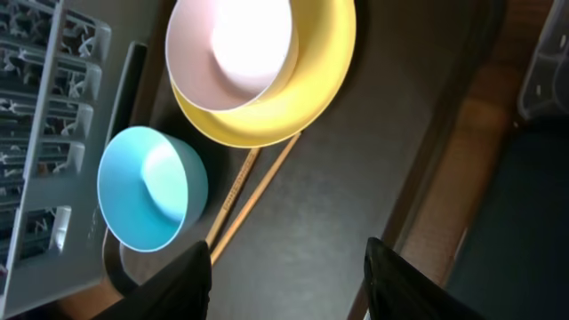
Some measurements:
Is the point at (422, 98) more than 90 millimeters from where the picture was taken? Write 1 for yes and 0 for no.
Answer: 1
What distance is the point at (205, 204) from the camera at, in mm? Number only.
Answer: 299
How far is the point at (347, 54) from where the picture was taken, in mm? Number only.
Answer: 225
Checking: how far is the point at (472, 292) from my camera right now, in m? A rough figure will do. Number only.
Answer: 0.21
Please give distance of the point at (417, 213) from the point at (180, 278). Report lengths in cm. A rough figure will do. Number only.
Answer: 20
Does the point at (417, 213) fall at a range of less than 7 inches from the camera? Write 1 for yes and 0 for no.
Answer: 0
